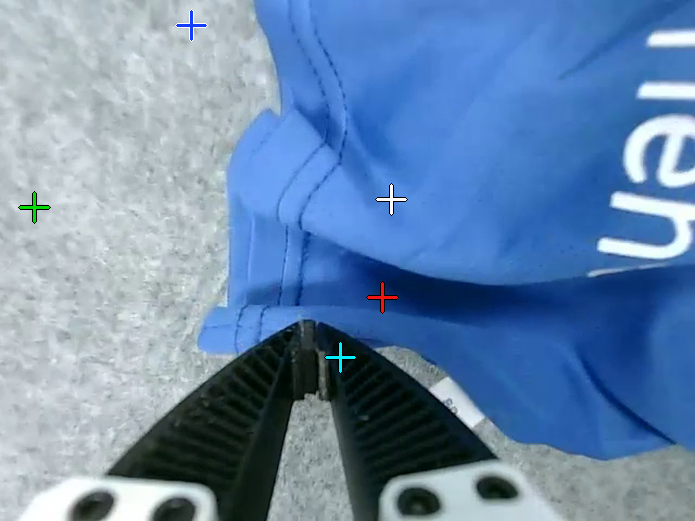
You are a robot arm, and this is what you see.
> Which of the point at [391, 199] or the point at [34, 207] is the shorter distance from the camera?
The point at [391, 199]
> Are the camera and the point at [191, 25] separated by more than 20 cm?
No
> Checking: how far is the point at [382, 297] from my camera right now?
13 cm
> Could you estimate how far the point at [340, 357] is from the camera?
11 cm
